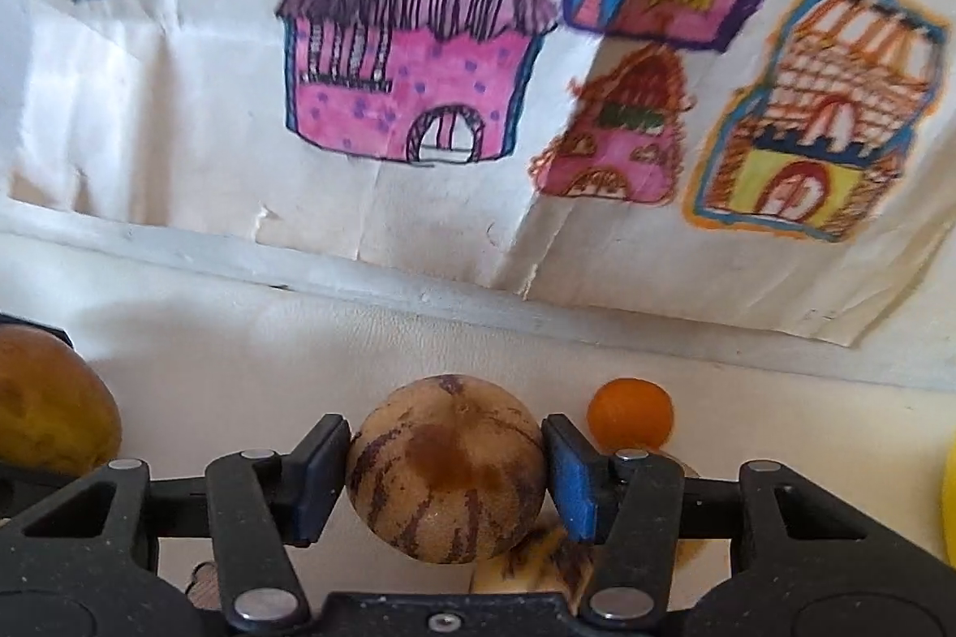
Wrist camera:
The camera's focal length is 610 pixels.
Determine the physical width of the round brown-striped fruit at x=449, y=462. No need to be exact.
4 centimeters

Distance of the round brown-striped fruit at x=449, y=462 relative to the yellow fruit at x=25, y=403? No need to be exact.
12 centimeters

